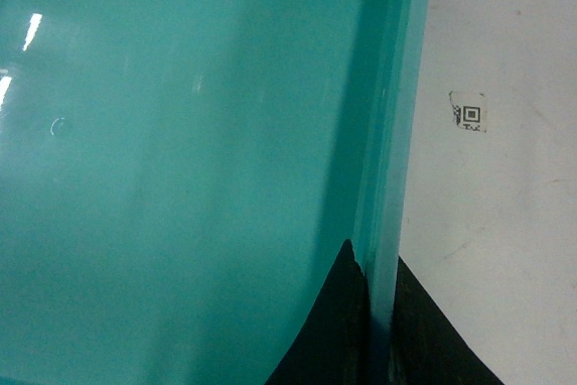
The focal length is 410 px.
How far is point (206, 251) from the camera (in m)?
0.182
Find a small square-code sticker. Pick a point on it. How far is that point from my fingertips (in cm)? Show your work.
Where the fingertips would meet: at (366, 249), depth: about 10.1 cm
Small square-code sticker: at (468, 105), depth: about 19.9 cm
Ahead = object depth - fingertip depth = 19.9 - 10.1 = 9.8 cm
Right of the fingertips: about 5.9 cm
Down from the fingertips: about -4.9 cm
Straight-line distance = sqrt(ahead^2 + right^2 + down^2) = sqrt(9.8^2 + 5.9^2 + (-4.9)^2) = 12.4 cm
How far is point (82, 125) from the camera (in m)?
0.202
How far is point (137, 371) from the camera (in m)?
0.172
